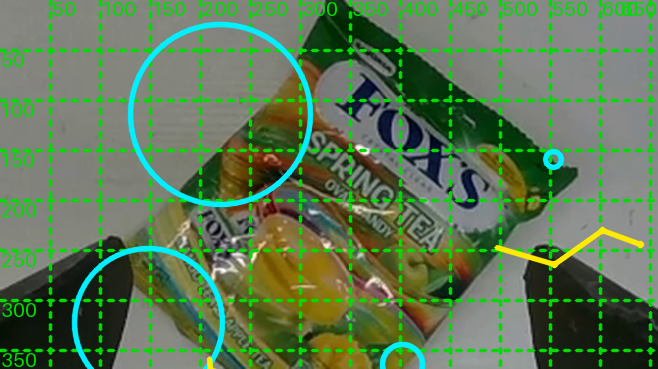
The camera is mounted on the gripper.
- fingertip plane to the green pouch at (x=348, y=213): 10.8 centimeters
